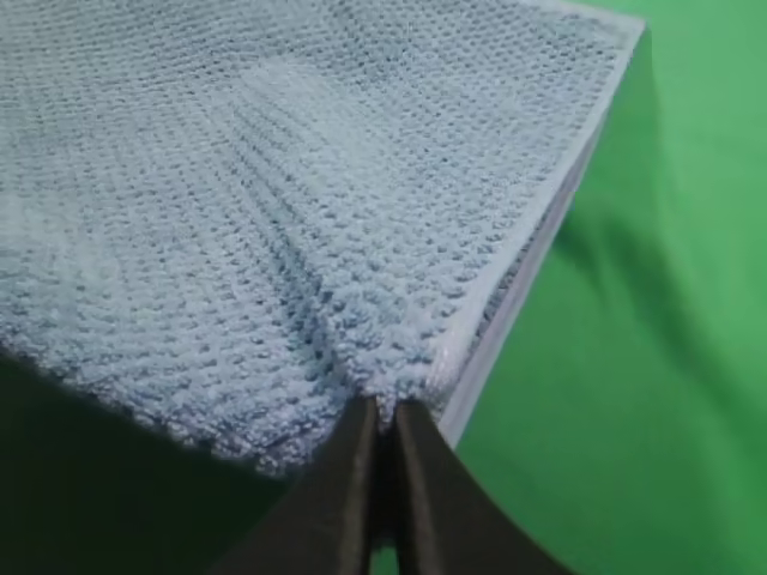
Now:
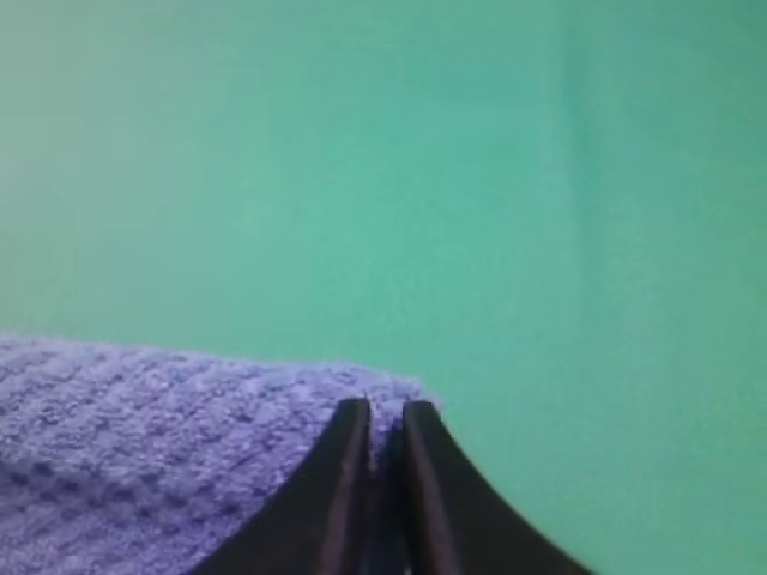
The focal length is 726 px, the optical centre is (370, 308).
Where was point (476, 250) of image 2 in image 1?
out of view
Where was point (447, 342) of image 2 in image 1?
out of view
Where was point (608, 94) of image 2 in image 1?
out of view
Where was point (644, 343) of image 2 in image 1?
out of view
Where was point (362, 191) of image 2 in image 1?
out of view
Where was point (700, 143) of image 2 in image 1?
out of view
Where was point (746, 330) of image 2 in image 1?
out of view
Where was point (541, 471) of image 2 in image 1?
out of view
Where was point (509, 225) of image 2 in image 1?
out of view
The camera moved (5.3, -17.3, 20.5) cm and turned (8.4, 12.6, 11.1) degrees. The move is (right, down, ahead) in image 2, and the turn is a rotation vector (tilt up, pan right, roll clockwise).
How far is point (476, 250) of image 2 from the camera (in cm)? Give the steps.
In image 1: out of view, so can't triangulate
Depth ≈ 27.7 cm
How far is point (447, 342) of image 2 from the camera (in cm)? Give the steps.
In image 1: out of view, so can't triangulate
Depth ≈ 25.9 cm
